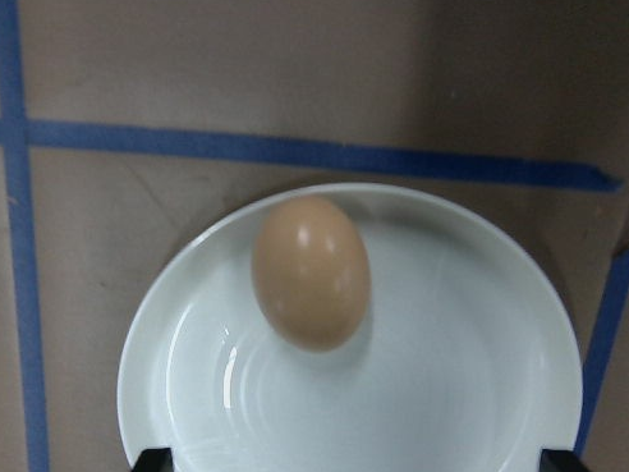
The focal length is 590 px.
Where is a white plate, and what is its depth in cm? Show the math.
Location: (495, 449)
Opposite edges: (118, 379), (581, 379)
Apparent size = 581 − 118 = 463 px
Real size ≈ 17.9 cm
Depth = focal length × real size ÷ apparent size = 590 × 17.9 ÷ 463 = 22.8 cm
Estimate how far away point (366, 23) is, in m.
0.204
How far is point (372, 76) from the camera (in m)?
0.210
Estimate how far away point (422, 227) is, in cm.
21.6
